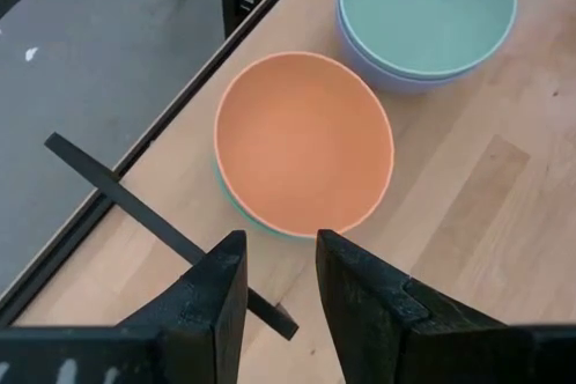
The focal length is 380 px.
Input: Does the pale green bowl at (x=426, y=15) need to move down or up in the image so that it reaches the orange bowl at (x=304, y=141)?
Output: Down.
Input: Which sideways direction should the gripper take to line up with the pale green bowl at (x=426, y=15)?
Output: Right.
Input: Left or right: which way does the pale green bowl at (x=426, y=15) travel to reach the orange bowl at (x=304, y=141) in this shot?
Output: Left.
